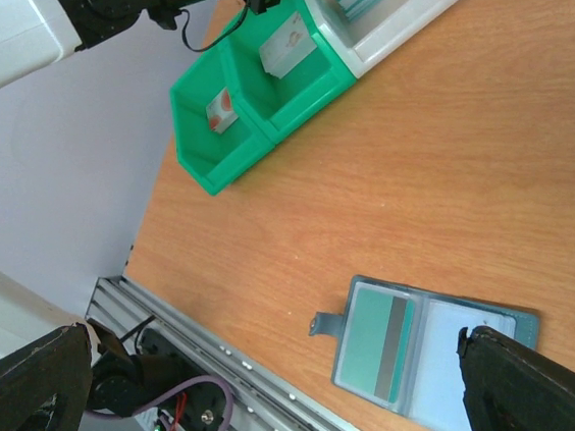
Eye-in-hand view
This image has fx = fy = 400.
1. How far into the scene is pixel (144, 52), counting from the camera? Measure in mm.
715 mm
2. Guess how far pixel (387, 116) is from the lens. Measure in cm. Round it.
42 cm
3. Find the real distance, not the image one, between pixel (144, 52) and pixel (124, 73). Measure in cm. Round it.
6 cm
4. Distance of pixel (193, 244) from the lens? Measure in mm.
584 mm
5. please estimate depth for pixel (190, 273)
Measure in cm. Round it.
57 cm
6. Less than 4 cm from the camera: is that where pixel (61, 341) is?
no
